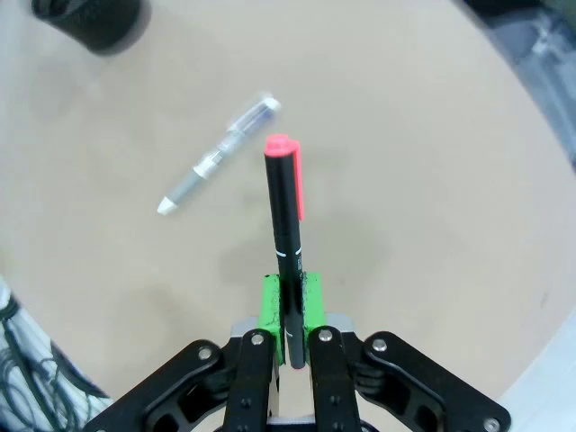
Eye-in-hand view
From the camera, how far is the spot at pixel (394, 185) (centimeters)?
About 28.7 cm from the camera.

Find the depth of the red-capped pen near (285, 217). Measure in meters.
It's 0.119 m away.

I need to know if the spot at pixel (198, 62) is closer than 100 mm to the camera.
no

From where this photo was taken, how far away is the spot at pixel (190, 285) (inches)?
Roughly 11.5 in from the viewpoint.

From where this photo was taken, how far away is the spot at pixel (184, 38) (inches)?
10.1 in, roughly.

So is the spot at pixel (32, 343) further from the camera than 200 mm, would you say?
yes

